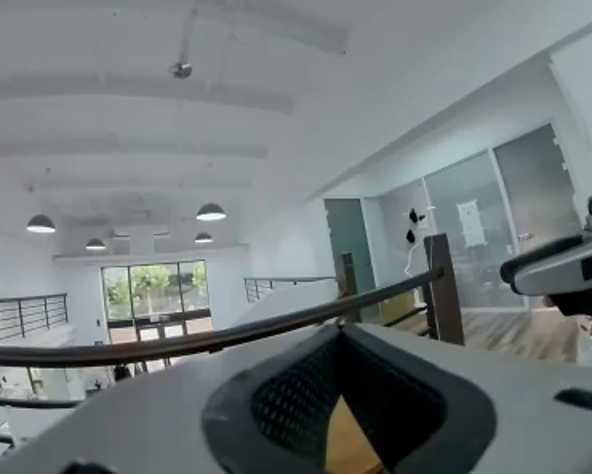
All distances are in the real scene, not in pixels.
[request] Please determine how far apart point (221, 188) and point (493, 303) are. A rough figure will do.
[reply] It's about 646 centimetres.
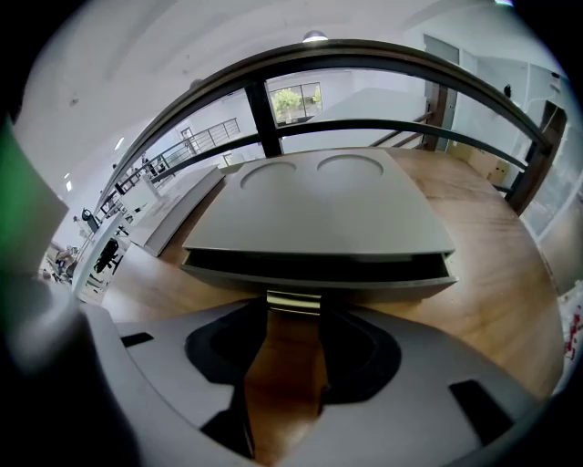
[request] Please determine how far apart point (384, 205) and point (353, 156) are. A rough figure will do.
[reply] It's about 11 centimetres.
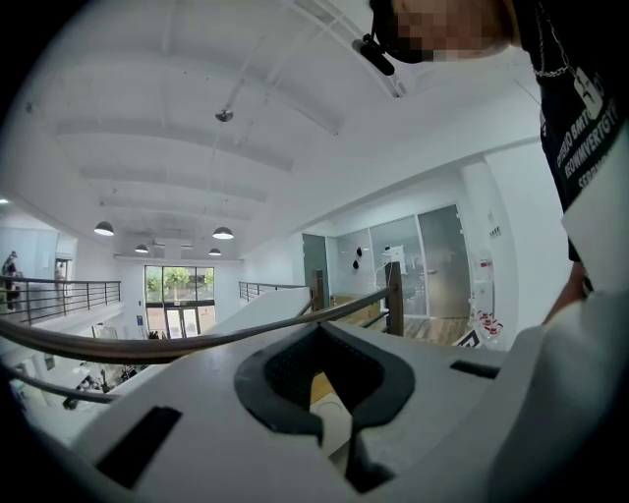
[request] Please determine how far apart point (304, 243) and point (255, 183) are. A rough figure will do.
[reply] It's about 227 centimetres.
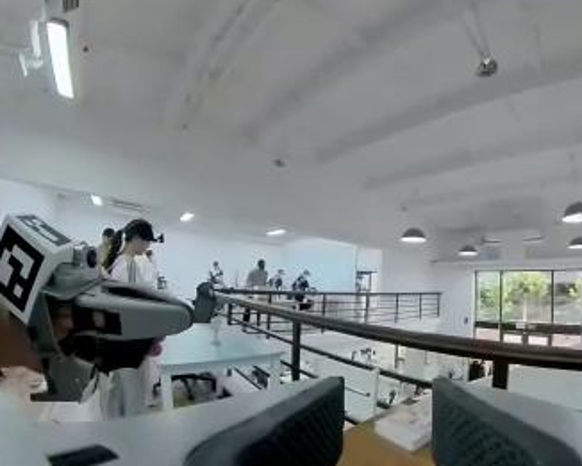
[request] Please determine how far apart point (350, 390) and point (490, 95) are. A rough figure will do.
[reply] It's about 385 centimetres.
